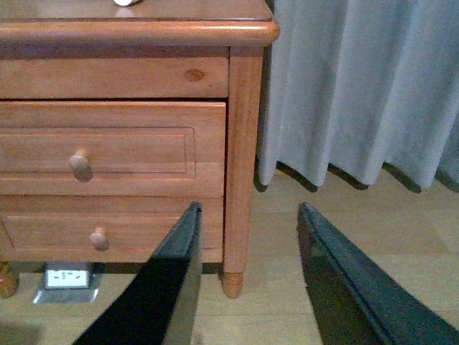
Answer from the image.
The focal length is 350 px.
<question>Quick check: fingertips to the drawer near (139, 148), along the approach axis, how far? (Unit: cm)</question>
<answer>Around 31.3 centimetres</answer>
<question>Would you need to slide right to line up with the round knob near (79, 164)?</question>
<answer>No</answer>
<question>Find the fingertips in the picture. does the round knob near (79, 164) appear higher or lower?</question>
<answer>Higher</answer>
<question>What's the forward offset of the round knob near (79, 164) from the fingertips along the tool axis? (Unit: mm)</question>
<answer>Around 302 millimetres</answer>
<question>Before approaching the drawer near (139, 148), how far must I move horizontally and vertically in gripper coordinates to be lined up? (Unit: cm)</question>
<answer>11.2 centimetres left, then 17.4 centimetres down</answer>
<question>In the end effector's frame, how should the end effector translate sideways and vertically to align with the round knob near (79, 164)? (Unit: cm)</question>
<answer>19.1 centimetres left, then 19.2 centimetres down</answer>
